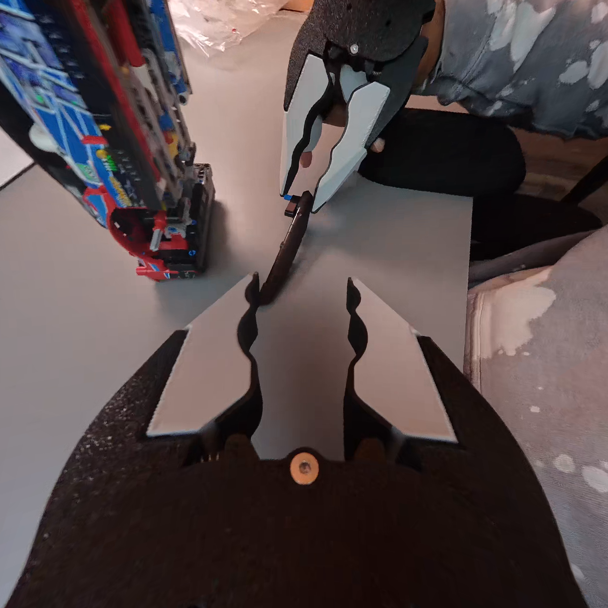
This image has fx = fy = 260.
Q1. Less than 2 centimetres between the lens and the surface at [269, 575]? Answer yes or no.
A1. no

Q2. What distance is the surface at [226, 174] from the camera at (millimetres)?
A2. 286 millimetres

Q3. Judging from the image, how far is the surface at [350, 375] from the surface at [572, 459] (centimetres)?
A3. 13.7 centimetres

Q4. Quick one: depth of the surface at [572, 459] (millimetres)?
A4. 125 millimetres

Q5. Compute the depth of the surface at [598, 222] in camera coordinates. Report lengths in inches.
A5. 13.6 inches

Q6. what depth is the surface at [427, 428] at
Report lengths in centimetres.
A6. 6.3 centimetres

